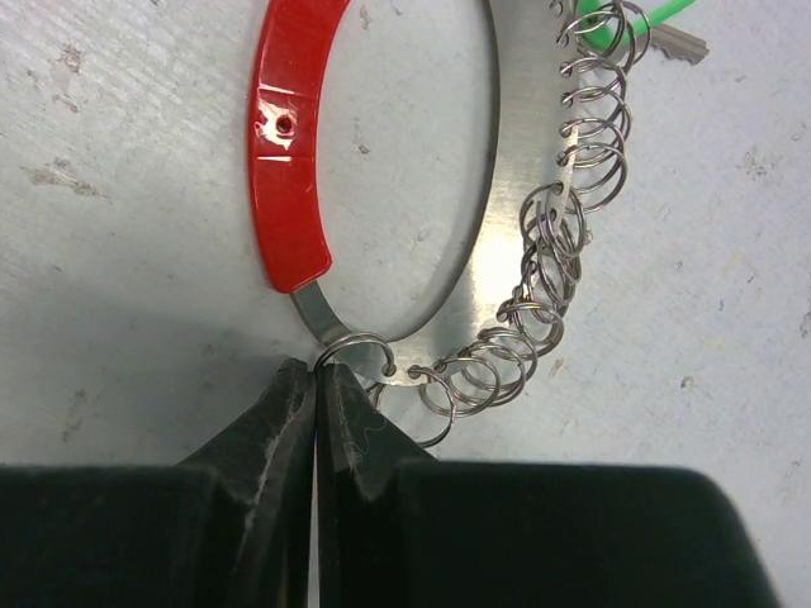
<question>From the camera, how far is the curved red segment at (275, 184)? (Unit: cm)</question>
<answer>The curved red segment at (275, 184) sits about 13.7cm away.</answer>
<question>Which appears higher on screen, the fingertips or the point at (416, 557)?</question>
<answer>The fingertips are higher in the 2D image.</answer>
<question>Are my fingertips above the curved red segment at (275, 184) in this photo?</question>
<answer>No.</answer>
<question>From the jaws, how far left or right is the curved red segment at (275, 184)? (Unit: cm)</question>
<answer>Maybe 0.9cm to the left.</answer>
